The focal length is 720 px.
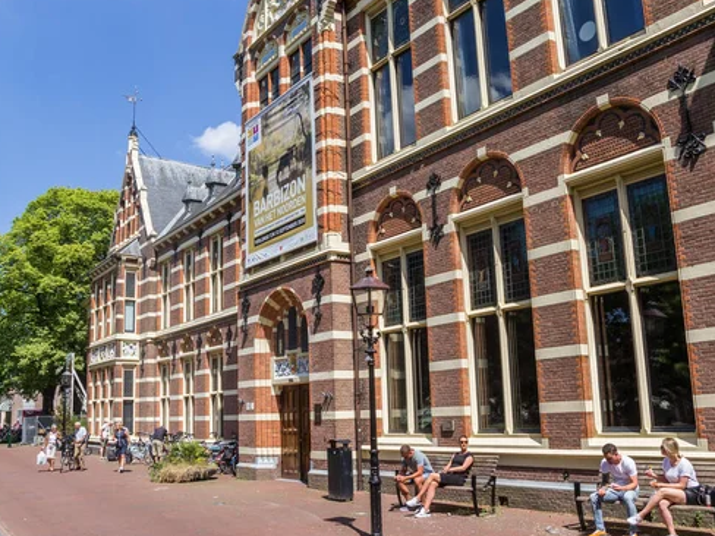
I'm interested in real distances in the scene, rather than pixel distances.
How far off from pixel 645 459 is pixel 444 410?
4.20 metres

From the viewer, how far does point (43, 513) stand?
1334 centimetres

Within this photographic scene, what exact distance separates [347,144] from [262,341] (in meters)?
5.67

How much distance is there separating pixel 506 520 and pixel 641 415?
2538mm

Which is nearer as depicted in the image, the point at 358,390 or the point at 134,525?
the point at 134,525

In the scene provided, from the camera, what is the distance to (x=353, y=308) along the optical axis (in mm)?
16142

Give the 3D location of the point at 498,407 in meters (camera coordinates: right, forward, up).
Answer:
(2.51, 12.84, -2.49)

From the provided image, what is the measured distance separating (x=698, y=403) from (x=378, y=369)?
716cm

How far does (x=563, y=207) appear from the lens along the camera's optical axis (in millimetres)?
11690

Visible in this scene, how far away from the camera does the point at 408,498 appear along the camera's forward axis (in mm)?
12564

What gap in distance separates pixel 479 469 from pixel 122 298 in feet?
73.3

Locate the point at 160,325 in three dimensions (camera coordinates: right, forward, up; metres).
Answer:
(-8.21, 29.63, -2.41)

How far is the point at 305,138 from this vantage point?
57.4ft

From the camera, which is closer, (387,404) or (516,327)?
(516,327)

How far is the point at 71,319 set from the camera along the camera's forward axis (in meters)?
39.0

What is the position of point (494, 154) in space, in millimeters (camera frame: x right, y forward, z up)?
(2464, 13013, 2045)

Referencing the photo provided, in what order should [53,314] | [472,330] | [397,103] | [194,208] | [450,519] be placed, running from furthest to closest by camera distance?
[53,314] → [194,208] → [397,103] → [472,330] → [450,519]

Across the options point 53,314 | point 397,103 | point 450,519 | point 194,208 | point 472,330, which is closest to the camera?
point 450,519

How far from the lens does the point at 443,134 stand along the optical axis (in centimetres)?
1408

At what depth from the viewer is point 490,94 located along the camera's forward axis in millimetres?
13557

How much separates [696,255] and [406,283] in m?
6.30

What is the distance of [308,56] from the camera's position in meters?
18.5

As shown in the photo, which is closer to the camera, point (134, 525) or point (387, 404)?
point (134, 525)
